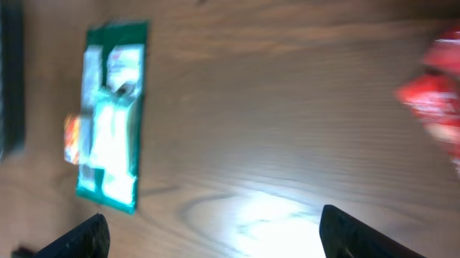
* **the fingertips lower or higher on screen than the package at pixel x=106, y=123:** lower
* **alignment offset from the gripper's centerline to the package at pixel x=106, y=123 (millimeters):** left: 153, down: 64
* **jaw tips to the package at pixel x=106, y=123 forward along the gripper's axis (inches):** 11.0
